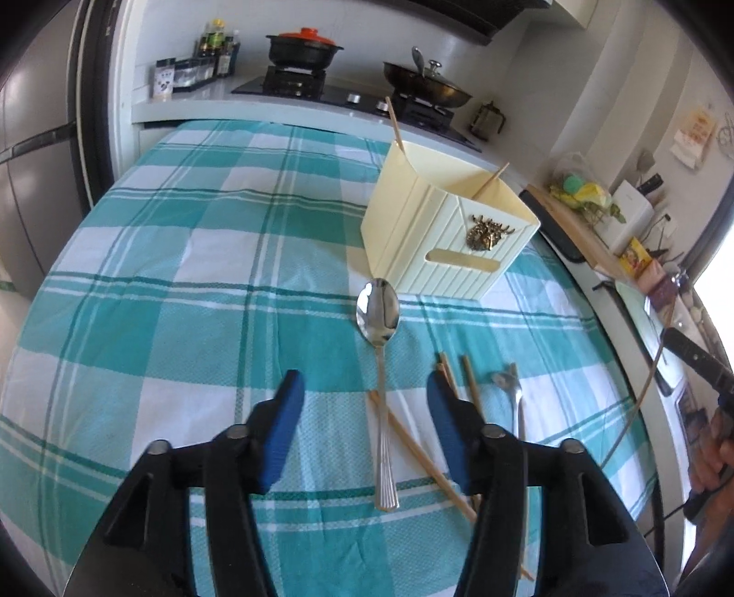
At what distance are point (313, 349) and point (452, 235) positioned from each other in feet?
0.523

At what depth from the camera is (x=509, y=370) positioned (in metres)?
0.280

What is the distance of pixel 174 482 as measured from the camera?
0.055 meters

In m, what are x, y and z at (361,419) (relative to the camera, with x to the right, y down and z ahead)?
(-0.002, 0.087, 0.202)

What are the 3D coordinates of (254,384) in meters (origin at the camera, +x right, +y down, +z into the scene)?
(-0.082, 0.059, 0.194)

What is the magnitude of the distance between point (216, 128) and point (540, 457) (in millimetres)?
687

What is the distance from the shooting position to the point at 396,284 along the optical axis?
29.4 centimetres

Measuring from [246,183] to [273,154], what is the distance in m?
0.120

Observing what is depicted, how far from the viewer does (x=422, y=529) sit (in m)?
0.154

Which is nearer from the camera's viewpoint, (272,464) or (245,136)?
(272,464)

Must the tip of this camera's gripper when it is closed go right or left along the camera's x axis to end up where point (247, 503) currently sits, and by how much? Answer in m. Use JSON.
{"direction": "left", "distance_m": 0.028}

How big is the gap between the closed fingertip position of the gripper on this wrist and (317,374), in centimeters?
9.5

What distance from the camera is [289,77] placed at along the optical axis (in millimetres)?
622

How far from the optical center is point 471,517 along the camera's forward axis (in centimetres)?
16.3

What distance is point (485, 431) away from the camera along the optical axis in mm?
77

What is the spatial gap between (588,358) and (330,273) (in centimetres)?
41.9

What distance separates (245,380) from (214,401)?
0.095 feet

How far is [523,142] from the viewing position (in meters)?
0.852

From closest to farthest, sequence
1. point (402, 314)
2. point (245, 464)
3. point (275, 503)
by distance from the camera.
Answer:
point (245, 464) < point (275, 503) < point (402, 314)

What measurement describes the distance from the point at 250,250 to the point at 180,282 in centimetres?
8.1

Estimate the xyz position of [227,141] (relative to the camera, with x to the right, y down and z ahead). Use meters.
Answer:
(-0.264, -0.313, 0.433)

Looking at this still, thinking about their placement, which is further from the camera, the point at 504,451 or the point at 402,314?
the point at 402,314

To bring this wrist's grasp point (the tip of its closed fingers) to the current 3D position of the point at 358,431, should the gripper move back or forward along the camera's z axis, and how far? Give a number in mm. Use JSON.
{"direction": "forward", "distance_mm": 64}

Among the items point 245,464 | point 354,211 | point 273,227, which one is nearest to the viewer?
point 245,464

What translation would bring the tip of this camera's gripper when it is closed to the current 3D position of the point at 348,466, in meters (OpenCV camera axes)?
(-0.011, 0.079, 0.045)

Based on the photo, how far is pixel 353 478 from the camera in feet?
0.560

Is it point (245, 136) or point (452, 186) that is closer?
point (452, 186)
